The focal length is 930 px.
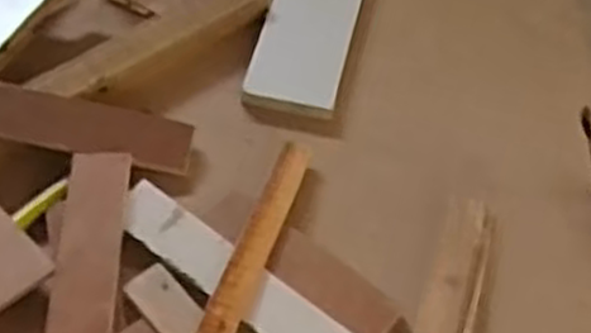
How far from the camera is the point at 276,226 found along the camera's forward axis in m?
0.844

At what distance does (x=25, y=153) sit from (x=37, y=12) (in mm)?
167

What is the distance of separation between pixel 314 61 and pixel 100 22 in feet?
0.781

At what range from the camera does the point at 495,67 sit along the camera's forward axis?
3.345 feet

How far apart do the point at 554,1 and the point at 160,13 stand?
0.459 meters

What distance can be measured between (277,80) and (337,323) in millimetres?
281

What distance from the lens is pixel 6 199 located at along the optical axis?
0.849 meters

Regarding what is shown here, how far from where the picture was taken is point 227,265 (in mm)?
813

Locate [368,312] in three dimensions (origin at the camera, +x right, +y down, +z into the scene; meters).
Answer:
(0.063, 0.124, 0.802)

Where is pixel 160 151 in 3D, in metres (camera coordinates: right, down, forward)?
(-0.129, -0.015, 0.890)

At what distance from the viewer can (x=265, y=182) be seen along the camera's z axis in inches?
34.40

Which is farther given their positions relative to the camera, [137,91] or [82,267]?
[137,91]

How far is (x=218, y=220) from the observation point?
844 millimetres

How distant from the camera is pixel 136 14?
101.9 cm

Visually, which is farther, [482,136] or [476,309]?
[482,136]

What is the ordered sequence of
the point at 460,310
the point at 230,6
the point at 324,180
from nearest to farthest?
the point at 460,310 < the point at 324,180 < the point at 230,6

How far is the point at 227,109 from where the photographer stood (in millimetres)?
936

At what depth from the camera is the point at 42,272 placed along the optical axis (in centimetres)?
79.6

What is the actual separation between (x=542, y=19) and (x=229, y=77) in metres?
0.376

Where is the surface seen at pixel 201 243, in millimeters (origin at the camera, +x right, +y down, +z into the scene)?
(-83, 68, 827)

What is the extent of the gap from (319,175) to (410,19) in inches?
10.20

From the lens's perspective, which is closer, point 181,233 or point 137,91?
point 181,233

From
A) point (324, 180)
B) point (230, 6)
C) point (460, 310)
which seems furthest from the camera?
point (230, 6)
